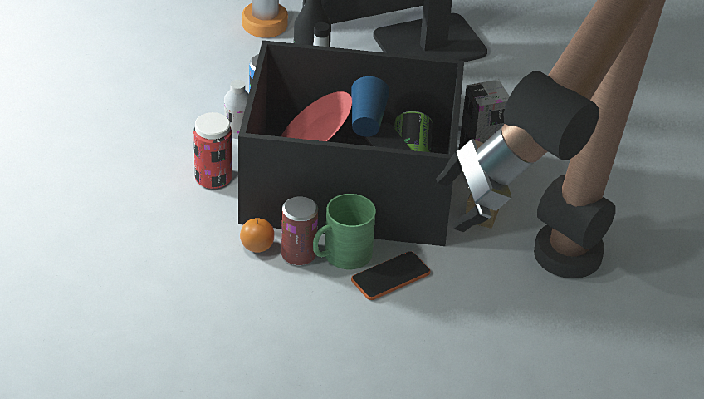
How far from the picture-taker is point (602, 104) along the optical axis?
2.76m

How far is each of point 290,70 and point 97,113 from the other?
43.2 centimetres

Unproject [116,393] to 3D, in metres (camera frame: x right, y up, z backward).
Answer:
(-0.404, -0.333, -2.696)

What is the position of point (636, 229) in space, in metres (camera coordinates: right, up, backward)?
(0.556, -0.058, -3.069)

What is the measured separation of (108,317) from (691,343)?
105.6 cm

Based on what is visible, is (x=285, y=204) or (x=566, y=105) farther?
(x=285, y=204)

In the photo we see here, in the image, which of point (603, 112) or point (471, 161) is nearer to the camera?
point (471, 161)

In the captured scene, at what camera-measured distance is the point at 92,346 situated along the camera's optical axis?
2.77 m

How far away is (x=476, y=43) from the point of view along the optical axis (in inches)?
137.03

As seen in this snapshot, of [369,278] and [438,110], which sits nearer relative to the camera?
[369,278]

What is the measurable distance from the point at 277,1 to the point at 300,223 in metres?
0.76

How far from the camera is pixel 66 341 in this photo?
2.78 m

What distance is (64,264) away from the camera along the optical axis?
115.03 inches

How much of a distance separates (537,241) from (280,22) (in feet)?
2.77

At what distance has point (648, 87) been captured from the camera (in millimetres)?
3407

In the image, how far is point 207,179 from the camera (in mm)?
3074

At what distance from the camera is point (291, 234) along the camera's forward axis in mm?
2895
